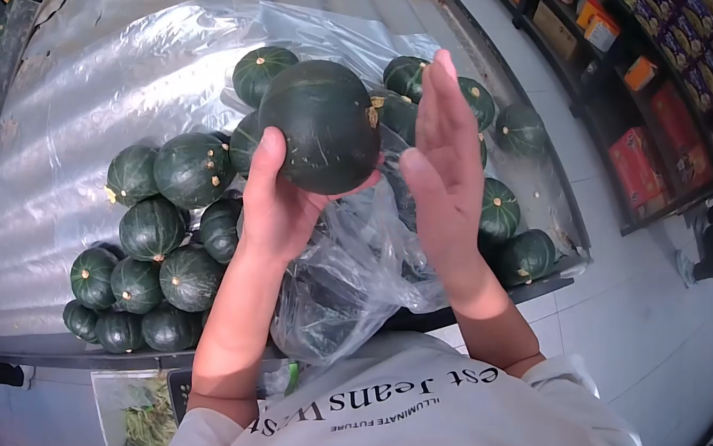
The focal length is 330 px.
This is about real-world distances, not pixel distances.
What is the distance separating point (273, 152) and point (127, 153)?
1.007 feet

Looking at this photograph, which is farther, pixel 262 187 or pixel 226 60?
pixel 226 60

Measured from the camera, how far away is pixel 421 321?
478 mm

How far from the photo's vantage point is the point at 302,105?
18.1cm

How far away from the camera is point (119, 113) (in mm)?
399

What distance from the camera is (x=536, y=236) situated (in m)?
0.400

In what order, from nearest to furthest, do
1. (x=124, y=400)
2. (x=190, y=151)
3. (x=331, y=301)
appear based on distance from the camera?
(x=331, y=301), (x=190, y=151), (x=124, y=400)

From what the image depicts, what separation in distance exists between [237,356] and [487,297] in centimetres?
23.7

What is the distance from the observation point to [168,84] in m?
0.404

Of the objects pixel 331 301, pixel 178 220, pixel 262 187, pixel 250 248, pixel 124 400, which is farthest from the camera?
pixel 124 400

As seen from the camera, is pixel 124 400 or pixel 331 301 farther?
pixel 124 400

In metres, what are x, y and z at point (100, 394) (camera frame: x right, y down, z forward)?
(-1.023, 0.718, 0.905)

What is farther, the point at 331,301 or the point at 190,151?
the point at 190,151

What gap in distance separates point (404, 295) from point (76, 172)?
54.3 centimetres

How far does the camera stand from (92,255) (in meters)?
0.391

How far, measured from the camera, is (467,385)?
247 mm

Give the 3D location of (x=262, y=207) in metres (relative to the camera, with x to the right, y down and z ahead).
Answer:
(-0.061, -0.010, 0.209)

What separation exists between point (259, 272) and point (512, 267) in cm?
32.5

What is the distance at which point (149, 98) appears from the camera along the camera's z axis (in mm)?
403

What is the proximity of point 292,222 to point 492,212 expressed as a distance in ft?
0.905

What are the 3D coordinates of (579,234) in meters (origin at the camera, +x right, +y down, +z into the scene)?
(0.379, 0.014, 0.459)

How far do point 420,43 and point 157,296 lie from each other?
645 mm

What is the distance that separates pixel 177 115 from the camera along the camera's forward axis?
0.412 m
